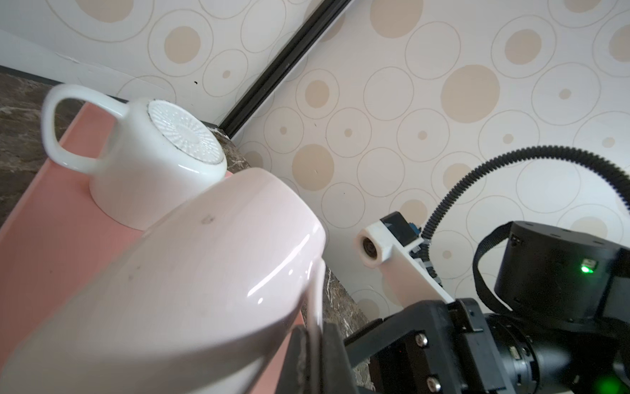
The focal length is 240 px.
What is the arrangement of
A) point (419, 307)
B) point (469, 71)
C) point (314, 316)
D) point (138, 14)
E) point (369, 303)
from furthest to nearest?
point (369, 303) → point (469, 71) → point (138, 14) → point (419, 307) → point (314, 316)

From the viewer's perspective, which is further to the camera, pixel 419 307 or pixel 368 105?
pixel 368 105

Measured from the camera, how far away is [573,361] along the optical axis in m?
0.17

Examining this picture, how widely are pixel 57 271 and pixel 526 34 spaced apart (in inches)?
28.38

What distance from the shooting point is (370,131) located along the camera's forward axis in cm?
53.7

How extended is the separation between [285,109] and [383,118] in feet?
0.75

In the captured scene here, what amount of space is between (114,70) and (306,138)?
35.5 centimetres

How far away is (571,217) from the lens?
46.2 cm

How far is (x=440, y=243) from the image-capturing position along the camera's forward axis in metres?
0.53

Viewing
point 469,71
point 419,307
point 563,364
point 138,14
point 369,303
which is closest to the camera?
point 419,307

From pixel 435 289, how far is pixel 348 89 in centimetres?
46.0

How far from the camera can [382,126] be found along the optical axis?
53.0 centimetres

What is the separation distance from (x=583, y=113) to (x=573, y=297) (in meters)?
0.48

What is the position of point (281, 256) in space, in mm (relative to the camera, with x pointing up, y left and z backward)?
(-22, 14, -96)

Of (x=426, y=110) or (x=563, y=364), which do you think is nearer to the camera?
(x=563, y=364)

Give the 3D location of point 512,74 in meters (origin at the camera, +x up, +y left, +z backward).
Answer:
(0.220, -0.379, -0.465)

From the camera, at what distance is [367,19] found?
1.702 ft

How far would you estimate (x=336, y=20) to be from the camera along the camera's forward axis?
0.53 metres

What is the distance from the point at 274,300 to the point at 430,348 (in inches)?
4.32

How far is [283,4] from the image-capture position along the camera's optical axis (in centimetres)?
44.6

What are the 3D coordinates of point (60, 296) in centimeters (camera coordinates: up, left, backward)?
(-5.9, 16.1, -14.9)

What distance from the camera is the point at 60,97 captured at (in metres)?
0.16

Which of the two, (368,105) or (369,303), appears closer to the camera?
(368,105)
